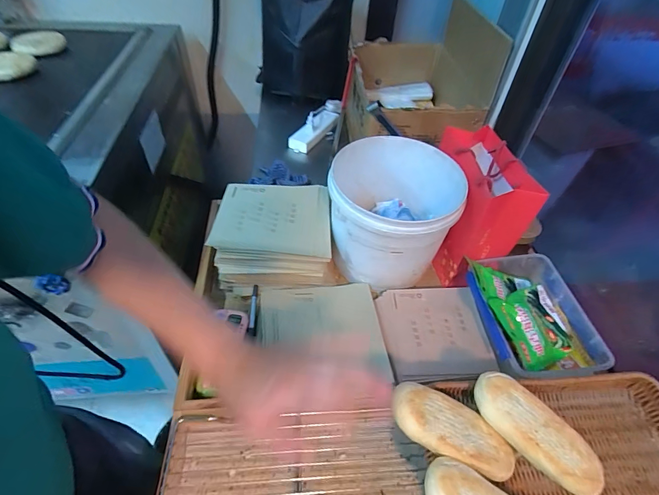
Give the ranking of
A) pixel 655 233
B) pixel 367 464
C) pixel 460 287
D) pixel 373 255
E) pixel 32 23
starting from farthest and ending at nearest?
pixel 655 233, pixel 32 23, pixel 460 287, pixel 373 255, pixel 367 464

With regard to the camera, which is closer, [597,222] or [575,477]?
[575,477]

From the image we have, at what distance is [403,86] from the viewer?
103.8cm

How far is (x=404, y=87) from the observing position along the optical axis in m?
1.04

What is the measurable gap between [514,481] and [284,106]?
112.0 cm

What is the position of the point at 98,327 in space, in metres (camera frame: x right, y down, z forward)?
(-0.560, 0.194, 0.883)

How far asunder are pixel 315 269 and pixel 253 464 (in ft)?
0.94

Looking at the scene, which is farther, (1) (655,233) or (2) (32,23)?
(1) (655,233)

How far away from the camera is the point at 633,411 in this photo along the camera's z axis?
1.558 ft

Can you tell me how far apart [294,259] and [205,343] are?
26.6 cm

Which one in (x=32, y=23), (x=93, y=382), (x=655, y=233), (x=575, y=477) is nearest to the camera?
(x=575, y=477)

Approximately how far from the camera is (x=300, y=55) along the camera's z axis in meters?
1.05

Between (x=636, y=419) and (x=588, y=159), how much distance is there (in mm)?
1698

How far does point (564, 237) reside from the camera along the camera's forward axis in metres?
1.98

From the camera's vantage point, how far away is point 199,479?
445mm

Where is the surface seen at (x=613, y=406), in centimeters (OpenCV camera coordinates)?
(37.5, 21.0, 48.0)

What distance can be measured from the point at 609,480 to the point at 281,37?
1.19 meters

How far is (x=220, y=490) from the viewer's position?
0.44 m

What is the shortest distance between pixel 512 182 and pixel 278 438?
50.2 centimetres

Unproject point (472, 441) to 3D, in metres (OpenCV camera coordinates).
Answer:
(0.153, 0.207, 0.389)

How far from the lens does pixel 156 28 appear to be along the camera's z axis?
123.1cm

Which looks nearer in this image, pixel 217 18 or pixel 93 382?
pixel 93 382

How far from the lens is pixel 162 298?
33.7cm
